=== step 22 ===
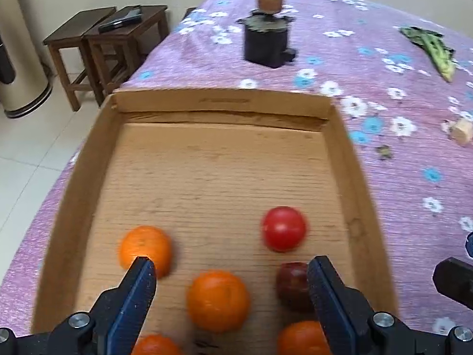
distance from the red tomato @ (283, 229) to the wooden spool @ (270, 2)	26.4cm
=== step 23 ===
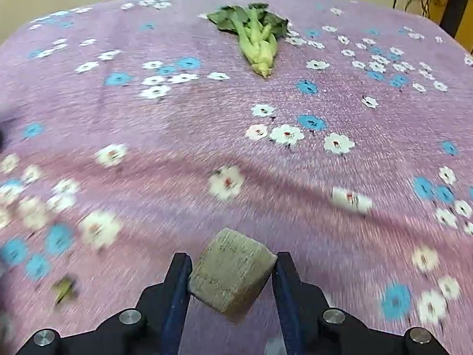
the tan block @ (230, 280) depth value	10.0cm
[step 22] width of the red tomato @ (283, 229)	3.0cm
